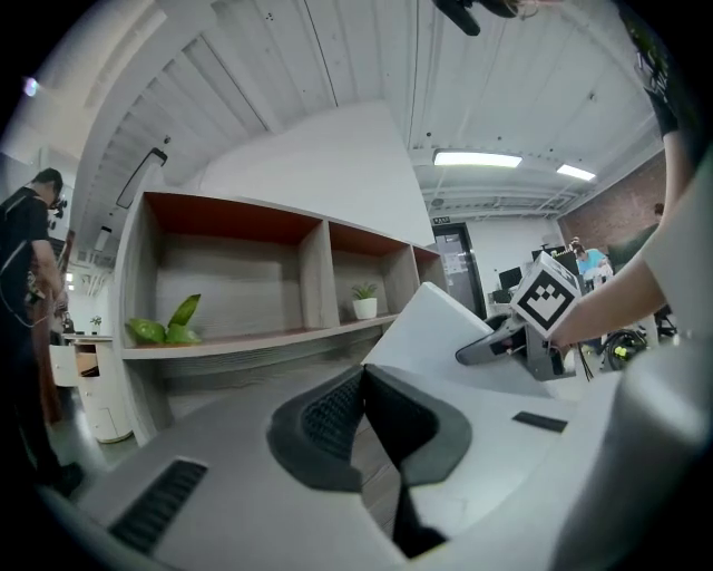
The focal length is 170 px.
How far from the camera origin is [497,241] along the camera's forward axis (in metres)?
3.185

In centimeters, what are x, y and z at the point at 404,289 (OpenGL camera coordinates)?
(14.3, -1.8, -52.8)

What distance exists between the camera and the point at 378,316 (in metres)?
0.480

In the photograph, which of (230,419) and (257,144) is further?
(257,144)

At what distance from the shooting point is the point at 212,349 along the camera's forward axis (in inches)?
6.08

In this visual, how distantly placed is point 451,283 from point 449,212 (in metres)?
1.538

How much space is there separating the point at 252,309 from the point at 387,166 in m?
1.067

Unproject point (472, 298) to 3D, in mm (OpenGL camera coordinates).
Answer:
(2439, -313, -3243)

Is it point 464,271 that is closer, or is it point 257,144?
point 257,144

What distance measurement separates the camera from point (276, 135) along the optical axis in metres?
1.108

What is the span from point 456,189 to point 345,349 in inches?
118.63

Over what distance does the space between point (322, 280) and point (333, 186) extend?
87.0cm

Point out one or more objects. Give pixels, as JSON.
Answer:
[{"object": "person", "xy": [28, 289]}]

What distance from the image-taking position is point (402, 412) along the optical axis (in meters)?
0.069

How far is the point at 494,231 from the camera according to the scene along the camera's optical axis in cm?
322.5

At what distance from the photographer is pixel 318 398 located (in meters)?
0.065

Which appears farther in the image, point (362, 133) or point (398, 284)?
point (362, 133)

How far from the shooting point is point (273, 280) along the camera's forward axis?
0.350 m
